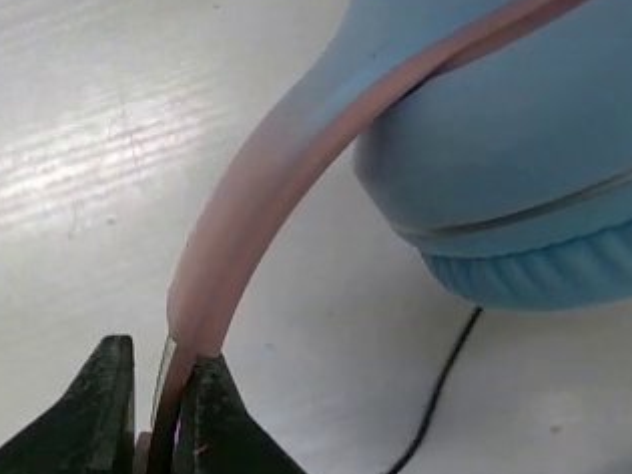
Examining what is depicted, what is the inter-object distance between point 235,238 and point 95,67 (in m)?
0.168

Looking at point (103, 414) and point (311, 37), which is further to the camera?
point (311, 37)

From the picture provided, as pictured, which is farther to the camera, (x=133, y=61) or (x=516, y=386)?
(x=516, y=386)

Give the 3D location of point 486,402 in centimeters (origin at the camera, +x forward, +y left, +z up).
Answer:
(29.7, -6.1, -6.1)

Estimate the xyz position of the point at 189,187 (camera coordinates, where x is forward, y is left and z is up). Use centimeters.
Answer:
(27.5, 4.5, 1.7)

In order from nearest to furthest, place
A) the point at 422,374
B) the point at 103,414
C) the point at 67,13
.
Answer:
1. the point at 103,414
2. the point at 67,13
3. the point at 422,374

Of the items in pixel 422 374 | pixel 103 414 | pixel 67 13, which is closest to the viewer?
pixel 103 414

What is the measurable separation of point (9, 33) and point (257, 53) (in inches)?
3.37

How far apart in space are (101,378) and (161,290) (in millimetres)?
167

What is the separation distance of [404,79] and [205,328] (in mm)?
49

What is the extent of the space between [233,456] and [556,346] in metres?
0.228

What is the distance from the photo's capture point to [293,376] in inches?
11.39

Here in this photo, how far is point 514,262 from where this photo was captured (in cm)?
11.4

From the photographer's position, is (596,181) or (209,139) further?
(209,139)

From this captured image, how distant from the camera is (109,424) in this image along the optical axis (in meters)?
0.095

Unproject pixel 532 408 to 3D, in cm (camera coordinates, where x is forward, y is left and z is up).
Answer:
(29.8, -7.8, -6.3)

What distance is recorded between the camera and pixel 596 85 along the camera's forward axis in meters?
0.099

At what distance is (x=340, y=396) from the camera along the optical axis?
0.292m

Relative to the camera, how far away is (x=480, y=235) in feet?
0.371

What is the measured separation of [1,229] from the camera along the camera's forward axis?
272 mm

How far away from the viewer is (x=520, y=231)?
0.109 metres

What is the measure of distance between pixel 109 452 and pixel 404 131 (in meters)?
0.059

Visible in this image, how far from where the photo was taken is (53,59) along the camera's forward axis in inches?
10.37
